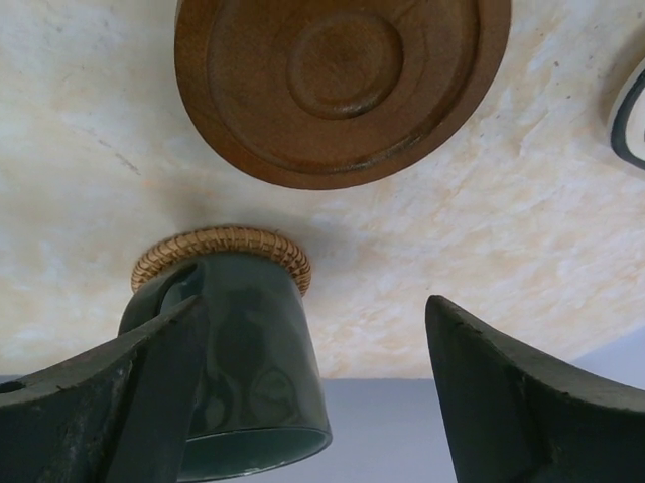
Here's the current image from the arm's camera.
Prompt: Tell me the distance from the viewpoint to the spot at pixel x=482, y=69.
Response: 0.153 meters

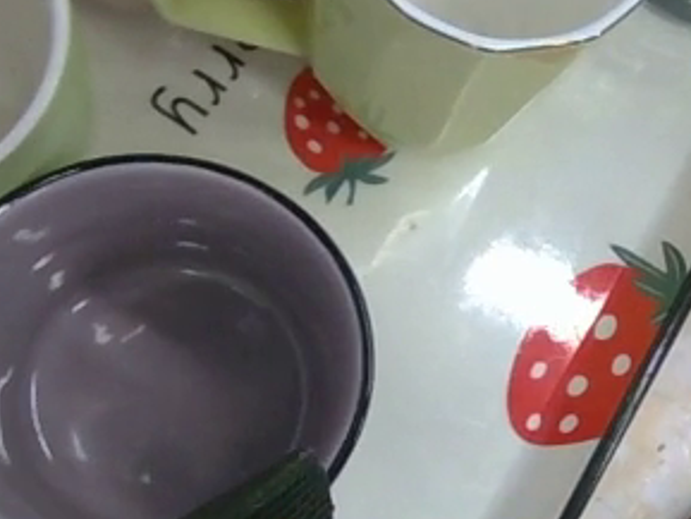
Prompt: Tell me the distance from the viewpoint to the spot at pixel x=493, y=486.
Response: 0.318 meters

